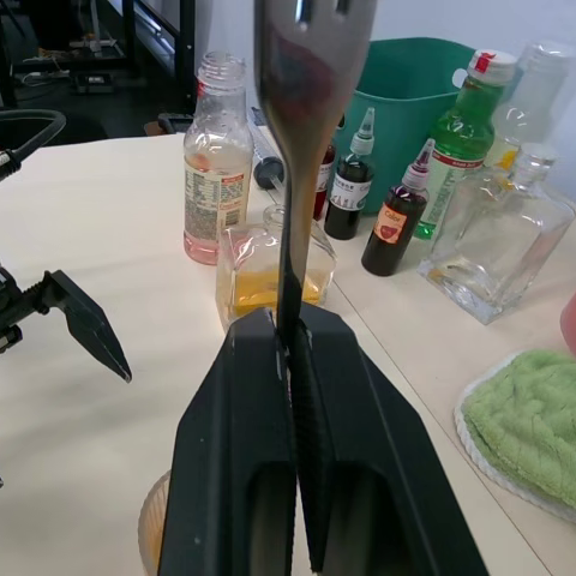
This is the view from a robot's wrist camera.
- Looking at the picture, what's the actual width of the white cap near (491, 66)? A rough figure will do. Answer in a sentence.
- A grasp on the white cap near (491, 66) requires a jaw opening of about 1 in.
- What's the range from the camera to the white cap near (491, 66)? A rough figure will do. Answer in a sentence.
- The white cap near (491, 66) is at a depth of 17 in.
